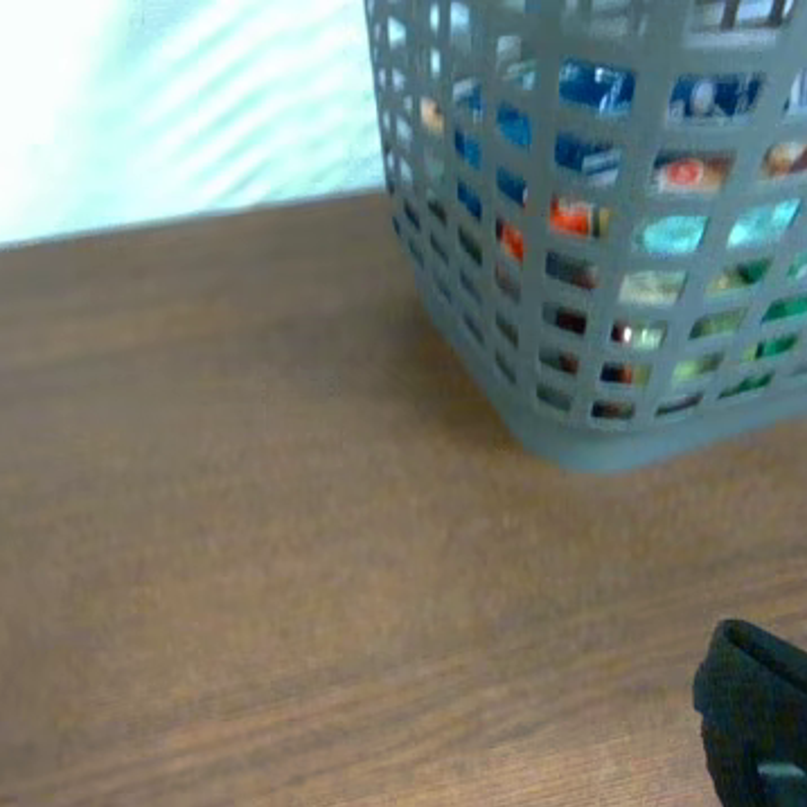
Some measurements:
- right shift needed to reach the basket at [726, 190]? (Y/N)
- Y
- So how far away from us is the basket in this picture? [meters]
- 0.222 metres
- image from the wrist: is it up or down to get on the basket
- up
